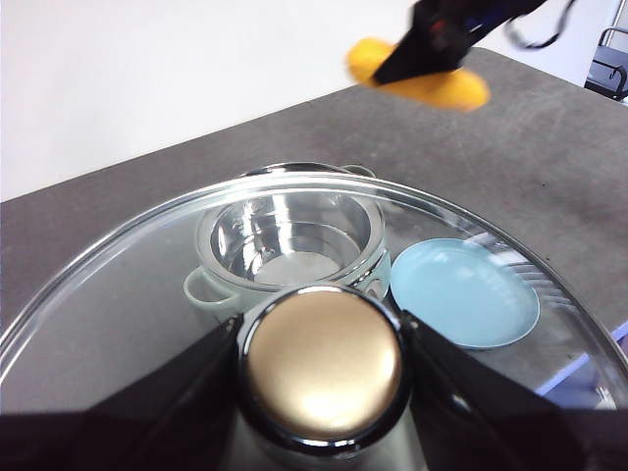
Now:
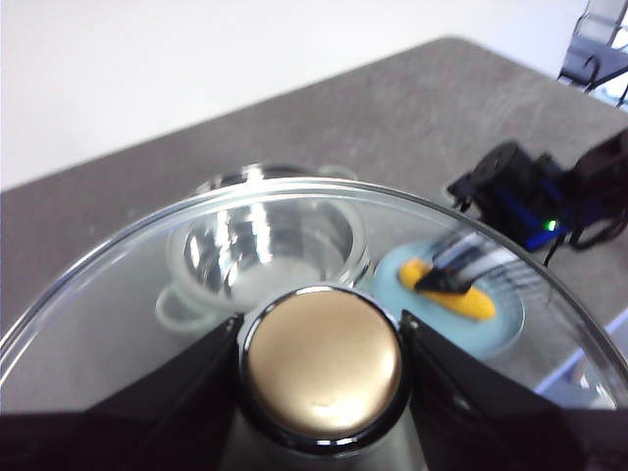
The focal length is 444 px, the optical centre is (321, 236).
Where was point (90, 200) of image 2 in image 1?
[123, 198]
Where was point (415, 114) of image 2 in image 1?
[436, 119]
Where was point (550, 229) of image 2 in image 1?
moved
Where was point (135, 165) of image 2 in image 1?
[166, 166]
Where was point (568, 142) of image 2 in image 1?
[590, 147]
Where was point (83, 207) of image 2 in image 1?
[117, 204]
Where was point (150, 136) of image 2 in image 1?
[180, 141]
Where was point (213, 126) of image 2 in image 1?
[240, 131]
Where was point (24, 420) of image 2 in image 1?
on the gripper
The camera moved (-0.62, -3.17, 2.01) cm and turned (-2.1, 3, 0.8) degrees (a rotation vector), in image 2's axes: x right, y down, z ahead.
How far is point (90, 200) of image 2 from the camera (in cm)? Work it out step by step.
Same point in image 1: (123, 198)
Lens distortion: small
With the camera's turn undone = (123, 198) rotated by (2.1, -3, -0.8) degrees = (93, 183)
Disparity in y = 183 - 200 = -17 px
Pixels from centre = 183 - 236 = -53 px
Depth = (focal length * move down - pixels from centre * move ahead) / disparity = (444 * (-3.17) - (-53) * 2.01) / (-17) = (-1407.48 - (-106.53)) / (-17) = -1300.95 / (-17) = 76.5 cm
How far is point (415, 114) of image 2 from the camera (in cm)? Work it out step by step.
Same point in image 1: (436, 119)
Lens distortion: small
With the camera's turn undone = (436, 119) rotated by (2.1, -3, -0.8) degrees = (411, 102)
Disparity in y = 102 - 114 = -12 px
Pixels from centre = 102 - 236 = -134 px
Depth = (focal length * move down - pixels from centre * move ahead) / disparity = (444 * (-3.17) - (-134) * 2.01) / (-12) = (-1407.48 - (-269.34)) / (-12) = -1138.14 / (-12) = 94.8 cm
